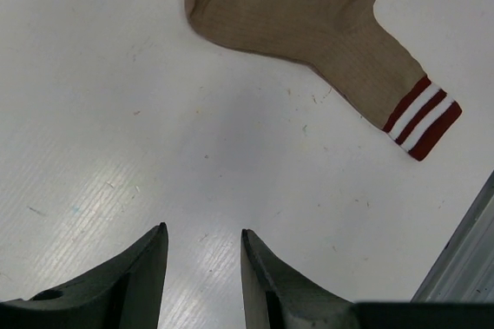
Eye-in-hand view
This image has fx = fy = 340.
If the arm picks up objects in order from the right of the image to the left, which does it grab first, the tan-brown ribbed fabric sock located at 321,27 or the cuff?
the cuff

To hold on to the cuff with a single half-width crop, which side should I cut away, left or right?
left

